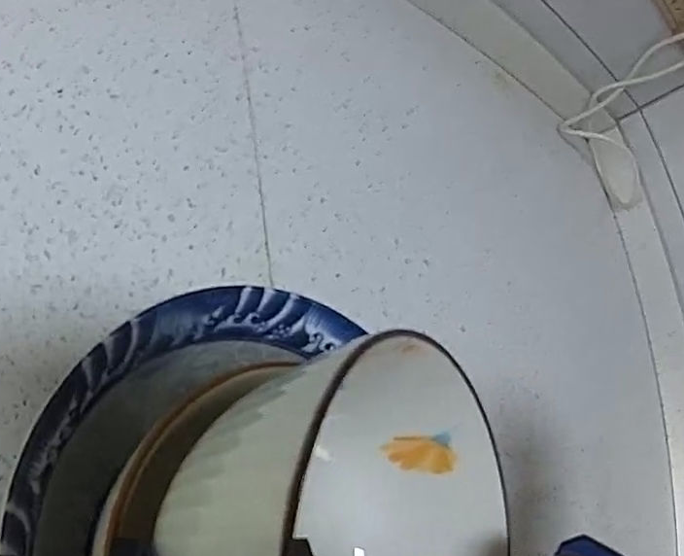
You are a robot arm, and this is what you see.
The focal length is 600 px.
Prompt: farther from camera: the spot at (402, 378) than the spot at (218, 555)? (yes/no)
Response: yes

Prompt: How long would a straight line from the spot at (77, 169) to the spot at (670, 142) be in m? Digits only.
Response: 0.689

Prompt: Could you estimate how far the spot at (529, 469) is from the camera in m? Digits only.
Response: 0.340

Prompt: From where this photo was taken, how far away is the spot at (229, 118) in m? Digits only.
Response: 0.271

Prompt: Would the spot at (670, 142) be more than 1 m from the camera in this shot? (yes/no)
Response: no

Prompt: Let me know the depth of the spot at (625, 471). Use m. Digits only.
Response: 0.463

